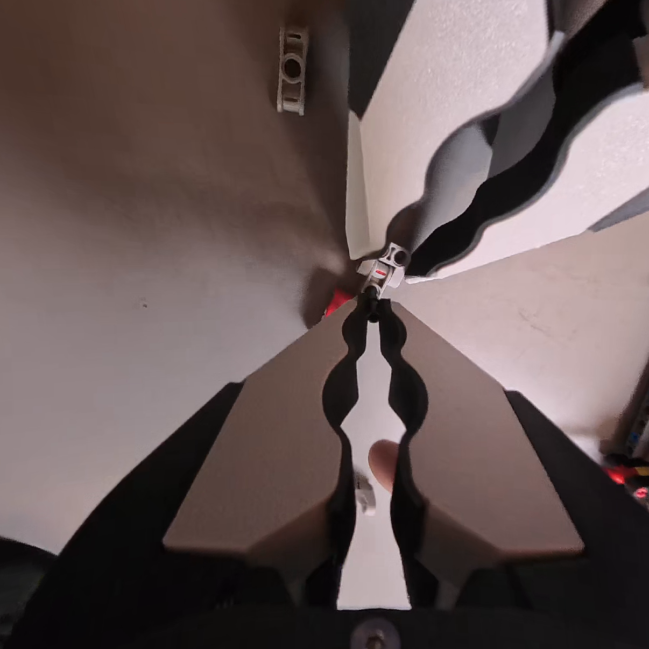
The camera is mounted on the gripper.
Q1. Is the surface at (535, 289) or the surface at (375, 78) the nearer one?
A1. the surface at (375, 78)

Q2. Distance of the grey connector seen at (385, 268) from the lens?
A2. 15.5 cm

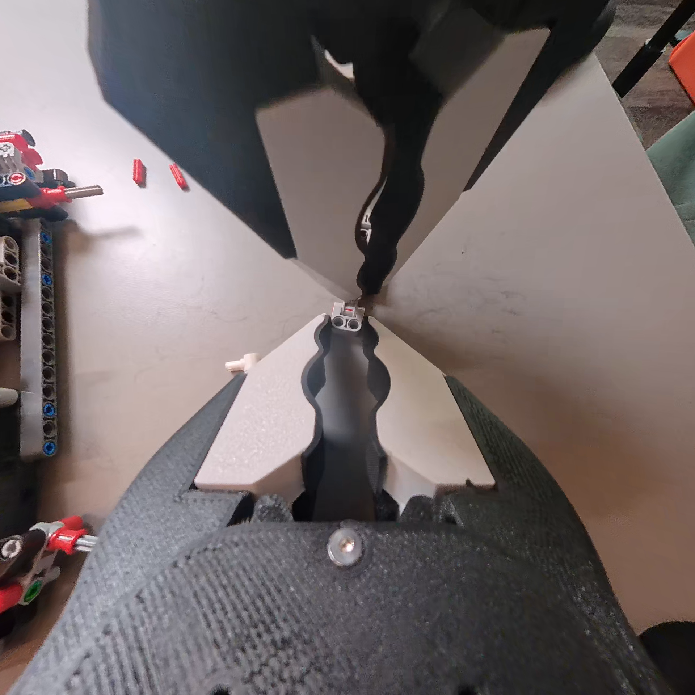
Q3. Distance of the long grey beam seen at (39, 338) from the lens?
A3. 12.9 cm

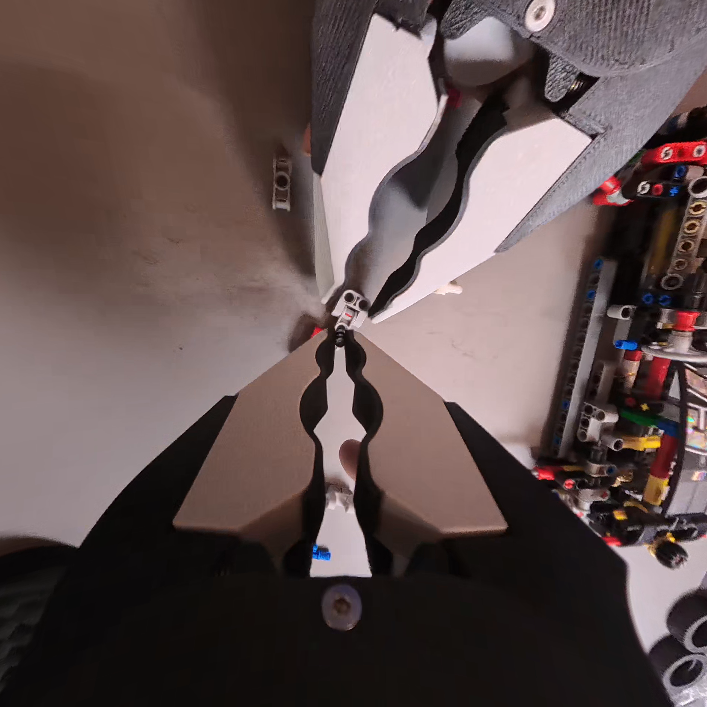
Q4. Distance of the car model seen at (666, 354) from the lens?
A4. 15.4 cm

